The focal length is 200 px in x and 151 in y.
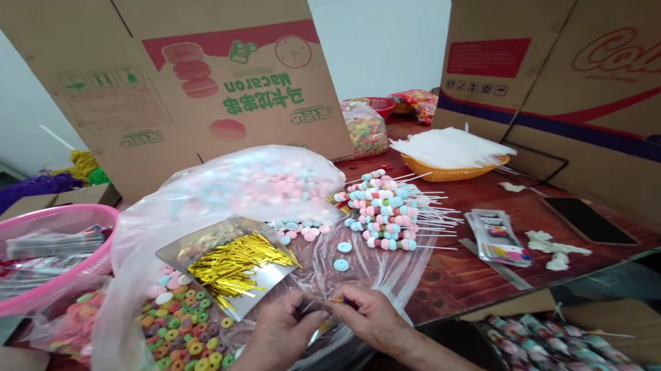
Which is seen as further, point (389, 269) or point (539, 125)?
point (539, 125)

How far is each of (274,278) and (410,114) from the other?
1248 mm

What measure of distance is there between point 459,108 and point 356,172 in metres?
0.436

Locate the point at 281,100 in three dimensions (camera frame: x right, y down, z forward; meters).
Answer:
(-0.147, -0.328, 0.620)

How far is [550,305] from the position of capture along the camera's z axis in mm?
601

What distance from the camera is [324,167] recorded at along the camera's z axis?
0.520m

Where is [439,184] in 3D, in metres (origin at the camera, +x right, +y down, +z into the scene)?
(0.306, 0.001, 0.610)

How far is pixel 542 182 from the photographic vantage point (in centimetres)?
62.5

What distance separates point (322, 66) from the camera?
641 millimetres

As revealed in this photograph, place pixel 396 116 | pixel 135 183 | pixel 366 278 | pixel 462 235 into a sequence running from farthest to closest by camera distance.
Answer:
pixel 396 116
pixel 135 183
pixel 462 235
pixel 366 278

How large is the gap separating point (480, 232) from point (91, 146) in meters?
0.961

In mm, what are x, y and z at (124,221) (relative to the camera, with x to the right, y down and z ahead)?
(-375, 87, 330)

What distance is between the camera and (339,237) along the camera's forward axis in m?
0.446

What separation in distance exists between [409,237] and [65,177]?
2660 mm

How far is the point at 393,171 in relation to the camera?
0.699m

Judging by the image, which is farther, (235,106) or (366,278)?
(235,106)

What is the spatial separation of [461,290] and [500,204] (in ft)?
1.033

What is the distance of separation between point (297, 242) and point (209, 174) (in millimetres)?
303

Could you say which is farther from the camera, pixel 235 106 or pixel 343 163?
pixel 343 163

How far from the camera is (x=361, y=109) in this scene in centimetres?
84.8

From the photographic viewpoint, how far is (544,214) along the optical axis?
0.502m

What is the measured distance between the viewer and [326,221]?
0.466m

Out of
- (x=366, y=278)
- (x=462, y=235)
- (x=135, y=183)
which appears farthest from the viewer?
(x=135, y=183)
